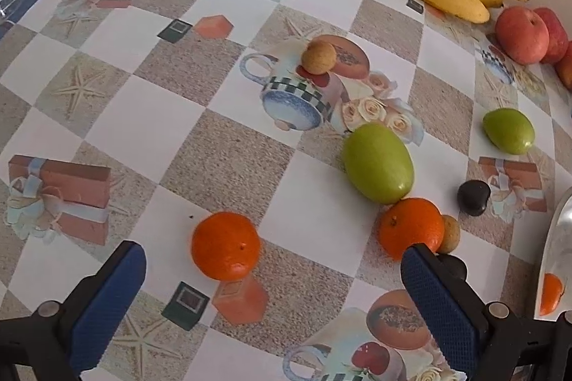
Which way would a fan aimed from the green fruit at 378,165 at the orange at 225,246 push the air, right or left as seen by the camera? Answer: Left.
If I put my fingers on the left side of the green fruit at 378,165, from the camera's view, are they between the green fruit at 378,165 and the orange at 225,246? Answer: Yes.
